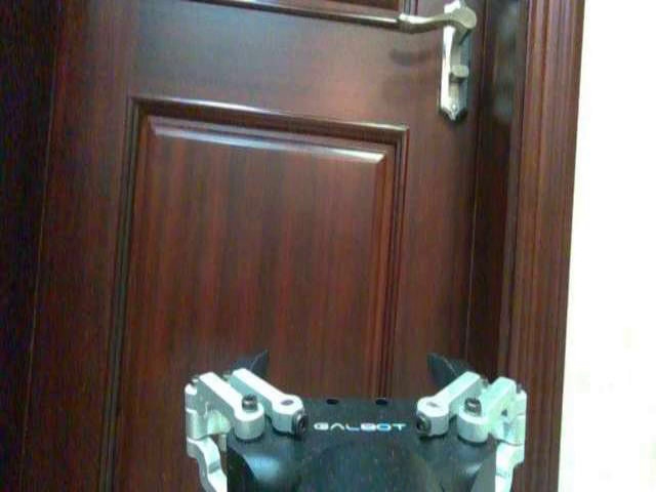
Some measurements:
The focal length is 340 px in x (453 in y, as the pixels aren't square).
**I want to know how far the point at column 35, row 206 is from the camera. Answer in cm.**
Roughly 50.7 centimetres

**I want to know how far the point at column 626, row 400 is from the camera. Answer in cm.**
Roughly 45.2 centimetres

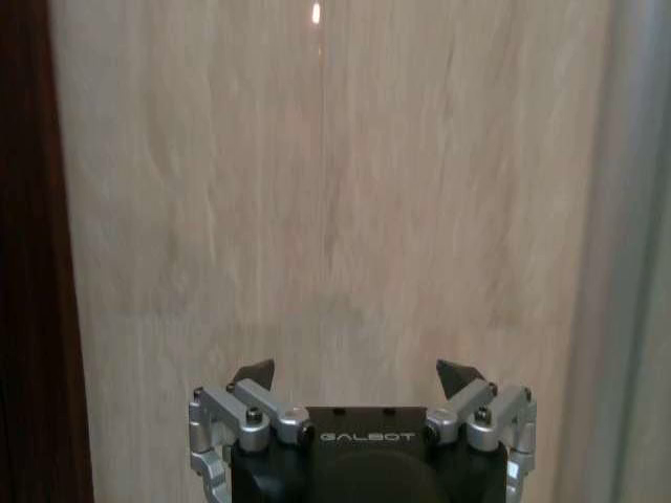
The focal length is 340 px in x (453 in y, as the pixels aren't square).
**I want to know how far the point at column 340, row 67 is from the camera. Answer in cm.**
Roughly 31.3 centimetres

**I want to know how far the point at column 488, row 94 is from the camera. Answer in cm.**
Roughly 31.9 centimetres

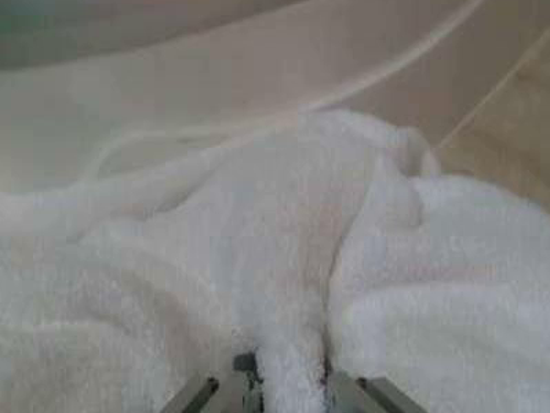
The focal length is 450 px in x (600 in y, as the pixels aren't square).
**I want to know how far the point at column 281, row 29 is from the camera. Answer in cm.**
Roughly 35.2 centimetres

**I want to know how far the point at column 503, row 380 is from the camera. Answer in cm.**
Roughly 19.6 centimetres

